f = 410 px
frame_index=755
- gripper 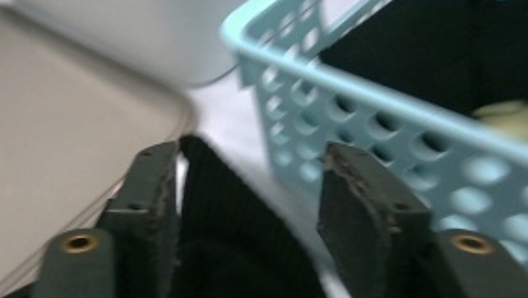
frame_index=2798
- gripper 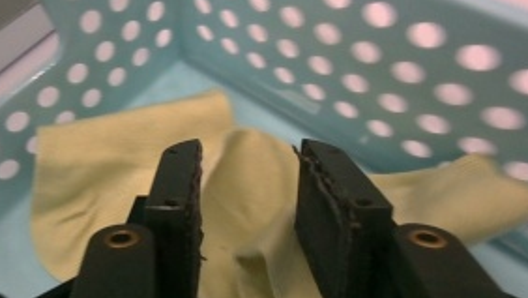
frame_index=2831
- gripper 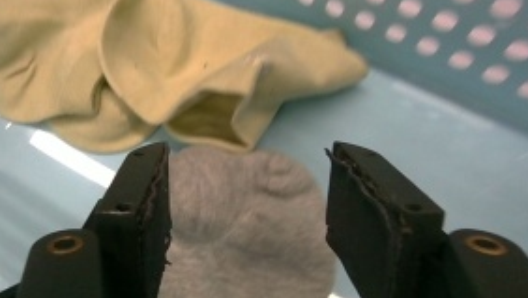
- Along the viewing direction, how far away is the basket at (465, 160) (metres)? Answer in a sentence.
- The basket at (465, 160) lies at roughly 0.191 m from the camera.
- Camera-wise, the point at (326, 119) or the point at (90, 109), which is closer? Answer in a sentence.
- Comparing how far the point at (326, 119) and the point at (90, 109) are from the camera, the nearer is the point at (90, 109).
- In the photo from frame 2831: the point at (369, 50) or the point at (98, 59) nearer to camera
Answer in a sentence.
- Between the point at (369, 50) and the point at (98, 59), the one that comes first in depth is the point at (98, 59).
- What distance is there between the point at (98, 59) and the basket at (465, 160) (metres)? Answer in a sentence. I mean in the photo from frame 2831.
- The distance from the point at (98, 59) to the basket at (465, 160) is 0.170 m.
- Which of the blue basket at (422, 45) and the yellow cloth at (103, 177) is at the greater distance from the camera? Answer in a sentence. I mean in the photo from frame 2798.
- Measured from the camera, the farther of the blue basket at (422, 45) and the yellow cloth at (103, 177) is the yellow cloth.
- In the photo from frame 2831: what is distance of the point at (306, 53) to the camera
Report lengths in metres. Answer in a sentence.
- From where the picture was taken, the point at (306, 53) is about 0.192 m away.
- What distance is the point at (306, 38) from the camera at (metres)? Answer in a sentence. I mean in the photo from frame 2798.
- The point at (306, 38) lies at roughly 0.153 m from the camera.
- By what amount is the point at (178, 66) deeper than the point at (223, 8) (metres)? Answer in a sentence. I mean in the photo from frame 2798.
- Seen from the camera, the point at (178, 66) lies further off than the point at (223, 8) by about 0.035 m.
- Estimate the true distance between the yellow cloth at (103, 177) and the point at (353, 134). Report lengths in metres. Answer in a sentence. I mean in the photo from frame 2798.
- The straight-line distance between the yellow cloth at (103, 177) and the point at (353, 134) is 0.102 m.
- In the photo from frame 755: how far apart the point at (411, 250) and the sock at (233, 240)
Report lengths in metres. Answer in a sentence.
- The point at (411, 250) and the sock at (233, 240) sit about 0.111 m from each other.
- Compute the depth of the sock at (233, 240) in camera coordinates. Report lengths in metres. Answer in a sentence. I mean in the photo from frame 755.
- The scene depth at the sock at (233, 240) is 0.176 m.
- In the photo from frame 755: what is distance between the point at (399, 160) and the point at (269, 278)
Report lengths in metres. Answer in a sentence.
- The 3D distance between the point at (399, 160) and the point at (269, 278) comes to 0.069 m.
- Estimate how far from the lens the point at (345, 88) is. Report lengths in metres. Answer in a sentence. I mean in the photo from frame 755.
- Seen from the camera, the point at (345, 88) lies at a depth of 0.127 m.
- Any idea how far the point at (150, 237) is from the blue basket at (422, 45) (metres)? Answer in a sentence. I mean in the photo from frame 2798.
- Measured in 3D, the distance from the point at (150, 237) to the blue basket at (422, 45) is 0.100 m.
